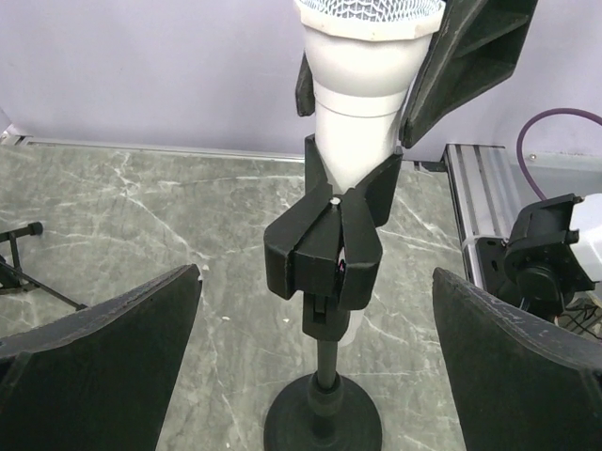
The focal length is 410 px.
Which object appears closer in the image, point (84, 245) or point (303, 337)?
point (303, 337)

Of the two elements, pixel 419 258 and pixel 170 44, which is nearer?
pixel 419 258

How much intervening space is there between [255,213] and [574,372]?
19.92 inches

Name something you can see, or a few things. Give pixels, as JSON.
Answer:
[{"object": "looping purple cable", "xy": [572, 114]}]

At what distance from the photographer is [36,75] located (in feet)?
2.030

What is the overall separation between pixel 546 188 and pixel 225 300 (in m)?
0.484

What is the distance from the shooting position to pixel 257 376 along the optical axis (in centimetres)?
41.6

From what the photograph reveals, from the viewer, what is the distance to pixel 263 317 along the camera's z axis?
1.502 feet

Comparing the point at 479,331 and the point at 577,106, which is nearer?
the point at 479,331

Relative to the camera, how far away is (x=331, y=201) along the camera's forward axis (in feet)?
0.516

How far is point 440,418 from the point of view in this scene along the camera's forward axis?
0.384m

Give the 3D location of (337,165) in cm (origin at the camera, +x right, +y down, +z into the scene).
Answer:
(1.5, -2.4, 16.5)

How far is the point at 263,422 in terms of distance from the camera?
38.8 centimetres

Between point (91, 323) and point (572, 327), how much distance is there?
1.655 ft

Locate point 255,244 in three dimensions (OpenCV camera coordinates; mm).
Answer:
(-57, 24, 521)

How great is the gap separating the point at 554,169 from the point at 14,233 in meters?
0.733

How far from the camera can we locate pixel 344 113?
0.146 m

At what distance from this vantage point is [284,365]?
1.385ft
